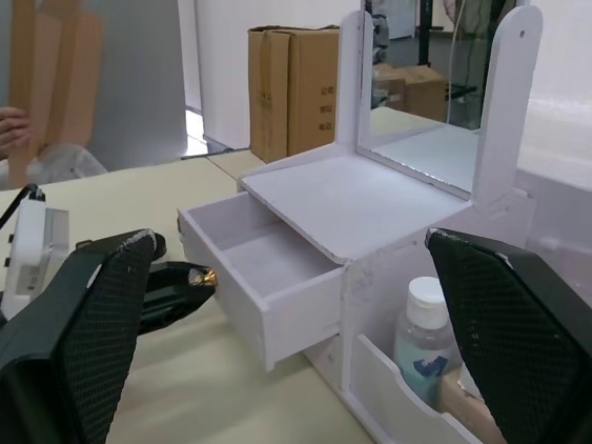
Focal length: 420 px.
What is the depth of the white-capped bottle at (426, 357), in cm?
24.0
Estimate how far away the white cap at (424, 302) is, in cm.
22.6
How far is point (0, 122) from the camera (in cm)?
83.0
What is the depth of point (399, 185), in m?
0.330
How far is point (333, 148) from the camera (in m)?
0.403
